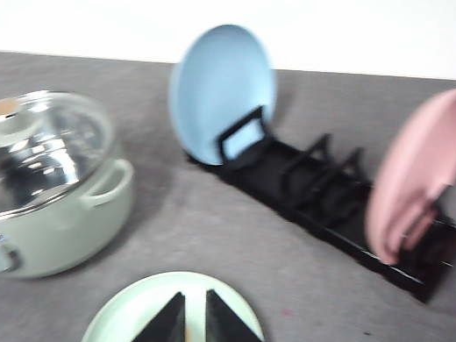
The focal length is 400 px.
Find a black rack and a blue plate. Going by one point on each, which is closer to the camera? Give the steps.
Black rack: pixel (320, 193), depth: about 50.8 cm
Blue plate: pixel (223, 79), depth: about 60.9 cm
Comparison: 50.8 < 60.9
Closer to the camera: black rack
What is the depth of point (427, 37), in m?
0.691
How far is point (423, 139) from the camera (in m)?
0.369
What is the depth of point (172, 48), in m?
0.869
